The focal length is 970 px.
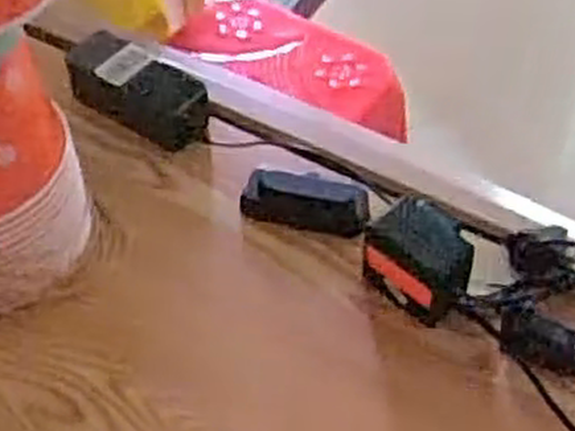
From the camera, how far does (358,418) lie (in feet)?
2.379

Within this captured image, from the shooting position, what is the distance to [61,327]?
0.756 metres

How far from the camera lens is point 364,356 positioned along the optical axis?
75.6 centimetres

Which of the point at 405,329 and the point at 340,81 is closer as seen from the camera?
the point at 405,329

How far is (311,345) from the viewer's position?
0.762m

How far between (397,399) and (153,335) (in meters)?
0.196

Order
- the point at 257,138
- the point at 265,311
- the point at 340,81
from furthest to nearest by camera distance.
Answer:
the point at 340,81 > the point at 257,138 > the point at 265,311

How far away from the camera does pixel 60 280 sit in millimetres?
766

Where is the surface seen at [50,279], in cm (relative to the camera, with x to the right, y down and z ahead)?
(-18.2, 5.0, 76.1)

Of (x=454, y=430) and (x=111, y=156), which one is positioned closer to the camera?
(x=454, y=430)

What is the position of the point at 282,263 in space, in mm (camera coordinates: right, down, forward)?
(-4, 40, 805)

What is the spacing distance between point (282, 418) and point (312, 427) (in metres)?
0.024

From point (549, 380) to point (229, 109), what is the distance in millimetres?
371

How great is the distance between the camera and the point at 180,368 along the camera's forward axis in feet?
2.447

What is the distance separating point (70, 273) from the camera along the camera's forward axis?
2.532 ft

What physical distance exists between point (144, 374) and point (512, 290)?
291 mm

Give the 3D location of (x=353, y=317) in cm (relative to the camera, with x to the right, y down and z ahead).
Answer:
(5.3, 8.2, 77.6)

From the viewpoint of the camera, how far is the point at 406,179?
87.1cm

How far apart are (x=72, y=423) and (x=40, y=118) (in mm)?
222

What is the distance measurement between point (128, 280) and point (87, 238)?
0.155 feet

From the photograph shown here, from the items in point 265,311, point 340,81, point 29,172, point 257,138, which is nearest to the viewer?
point 29,172

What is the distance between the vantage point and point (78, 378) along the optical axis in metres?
0.734

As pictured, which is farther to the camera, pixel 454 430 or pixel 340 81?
pixel 340 81
